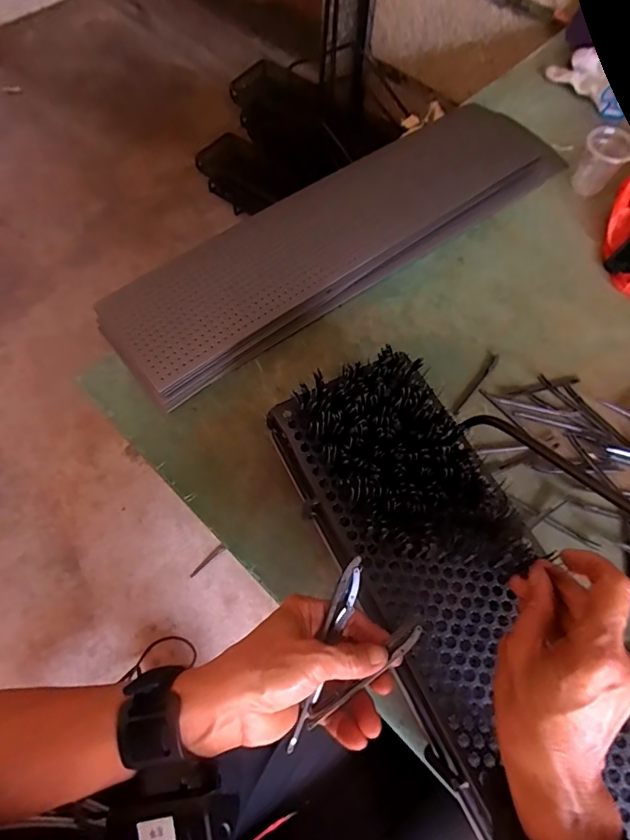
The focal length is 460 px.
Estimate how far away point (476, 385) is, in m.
0.530
